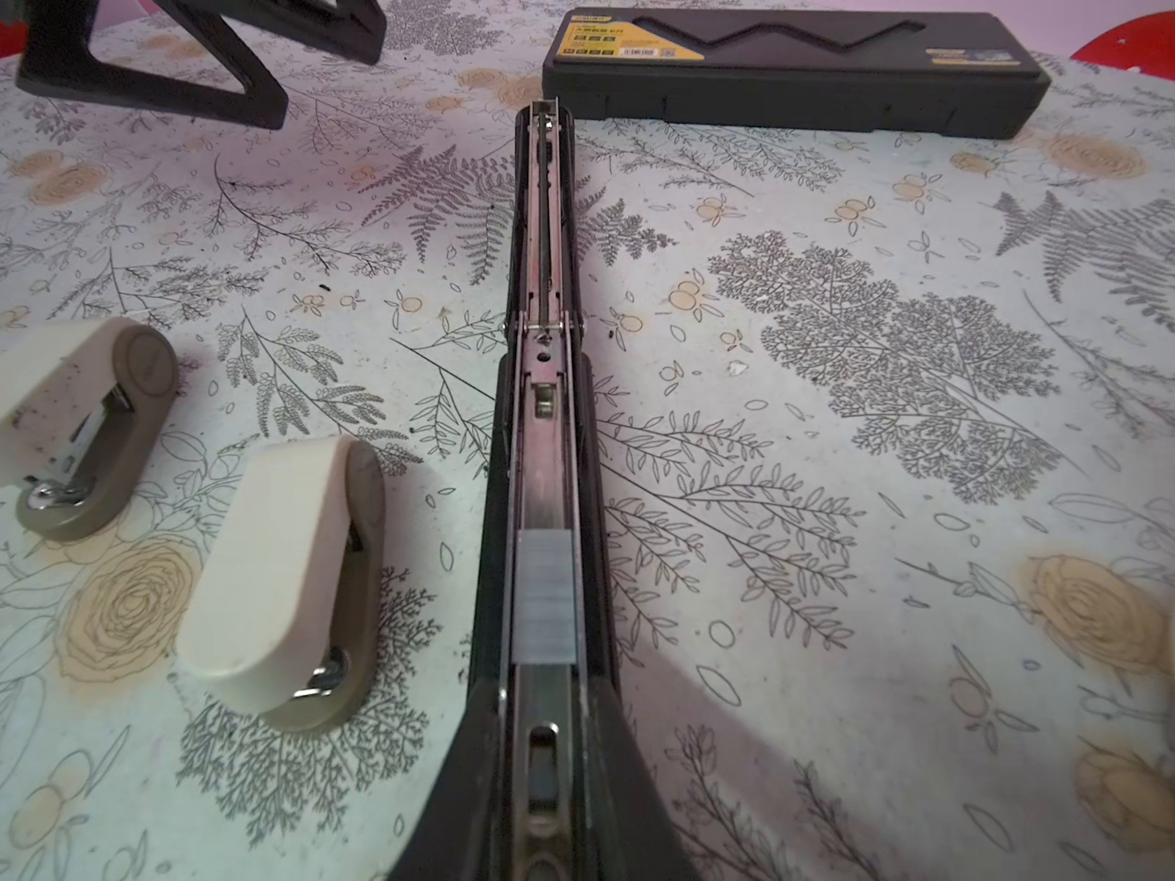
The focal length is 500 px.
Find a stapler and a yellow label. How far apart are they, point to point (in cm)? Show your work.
Stapler: pixel (51, 423), depth ≈ 13.6 cm
Yellow label: pixel (609, 38), depth ≈ 28.3 cm
Offset across the image ≈ 27.0 cm
Depth offset = 28.3 − 13.6 = 14.7 cm
Distance = √(offset across the image² + depth offset²) = √(27.0² + 14.7²) = 30.7 cm
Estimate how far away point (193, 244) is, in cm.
23.2
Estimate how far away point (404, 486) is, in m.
0.153
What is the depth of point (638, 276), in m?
0.205
